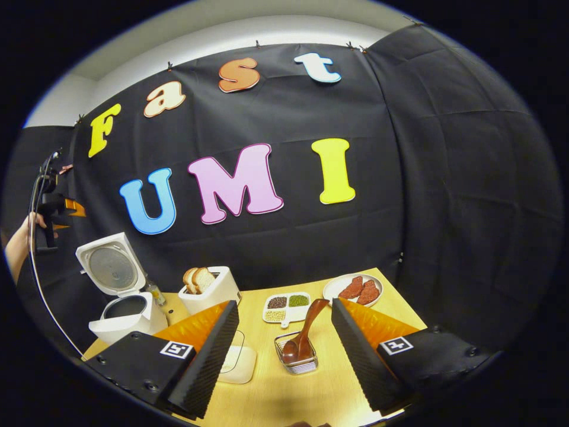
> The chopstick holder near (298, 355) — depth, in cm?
27.6 centimetres
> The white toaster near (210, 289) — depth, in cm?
49.9 centimetres
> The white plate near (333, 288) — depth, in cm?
59.3 centimetres
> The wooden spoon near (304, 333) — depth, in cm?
31.5 centimetres
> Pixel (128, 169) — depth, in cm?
64.2 centimetres
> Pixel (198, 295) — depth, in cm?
47.1 centimetres
